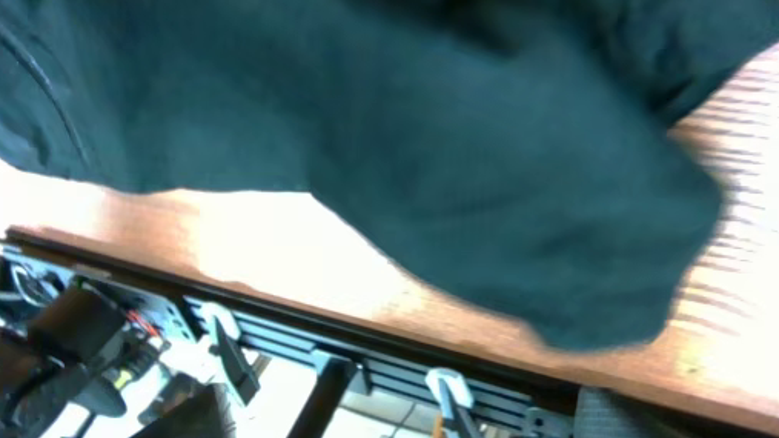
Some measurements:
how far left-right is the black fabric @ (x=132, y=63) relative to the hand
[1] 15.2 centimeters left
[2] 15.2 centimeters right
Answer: 1
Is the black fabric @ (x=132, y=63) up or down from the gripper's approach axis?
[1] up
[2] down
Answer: 1
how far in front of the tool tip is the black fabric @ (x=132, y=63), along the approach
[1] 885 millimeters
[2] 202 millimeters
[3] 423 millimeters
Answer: 2
